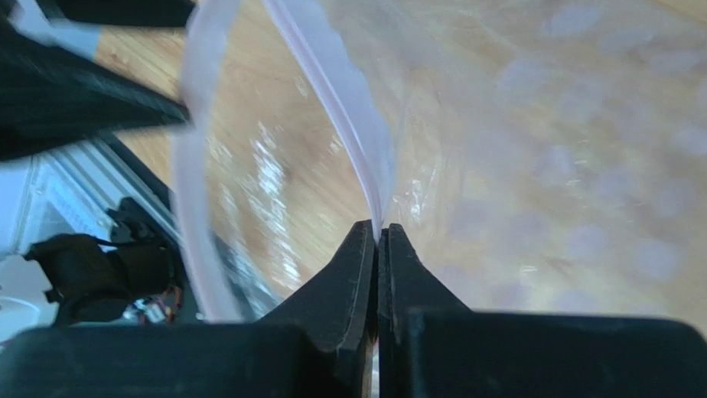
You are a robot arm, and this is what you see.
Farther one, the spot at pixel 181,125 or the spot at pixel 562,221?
the spot at pixel 562,221
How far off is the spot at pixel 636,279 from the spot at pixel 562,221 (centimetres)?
about 6.2 cm
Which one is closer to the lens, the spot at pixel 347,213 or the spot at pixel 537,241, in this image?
the spot at pixel 537,241
